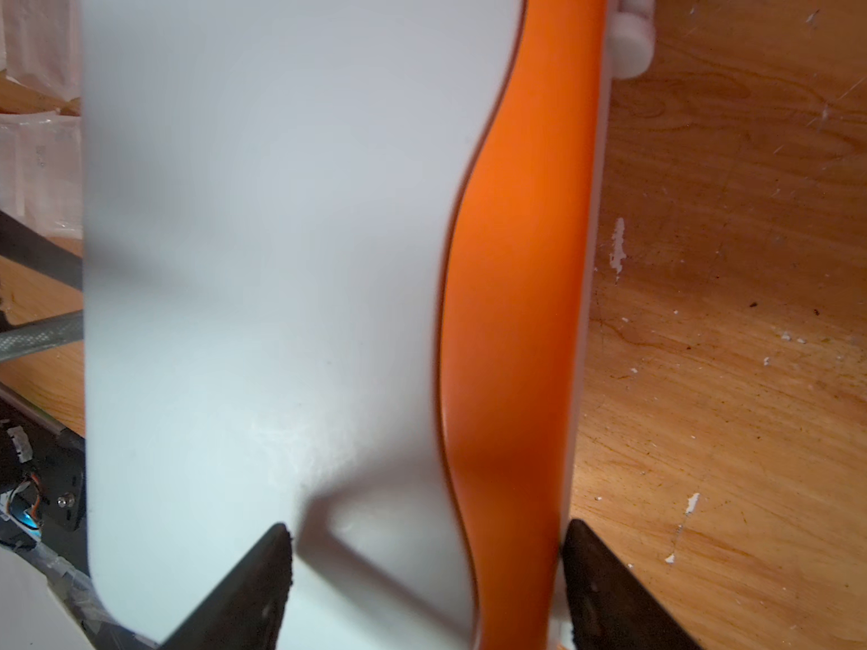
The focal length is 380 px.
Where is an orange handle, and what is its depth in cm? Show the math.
Location: (508, 348)
Opposite edges: (439, 326), (582, 340)
Apparent size = √((582 - 439)² + (340 - 326)²) = 144 px
Real size ≈ 2.9 cm
Depth = focal length × real size / apparent size = 380 × 2.9 / 144 = 7.7 cm
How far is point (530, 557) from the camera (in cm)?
8.4
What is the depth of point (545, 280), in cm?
7.1
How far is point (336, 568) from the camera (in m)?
0.10
